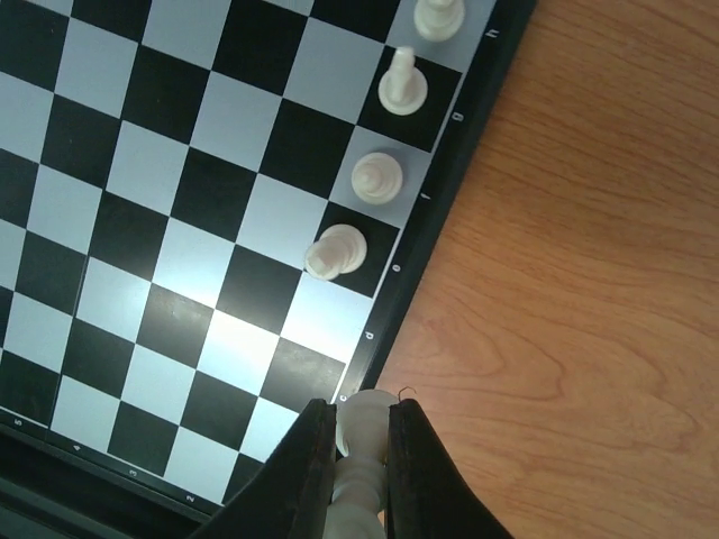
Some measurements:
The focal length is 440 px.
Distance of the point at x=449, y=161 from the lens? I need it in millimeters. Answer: 172 millimeters
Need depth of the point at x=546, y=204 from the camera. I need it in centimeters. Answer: 19 centimeters
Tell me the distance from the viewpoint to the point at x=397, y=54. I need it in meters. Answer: 0.14 meters
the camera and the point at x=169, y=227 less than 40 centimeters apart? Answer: yes
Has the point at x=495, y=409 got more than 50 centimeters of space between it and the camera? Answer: no
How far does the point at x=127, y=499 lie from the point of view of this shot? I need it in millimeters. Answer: 226 millimeters
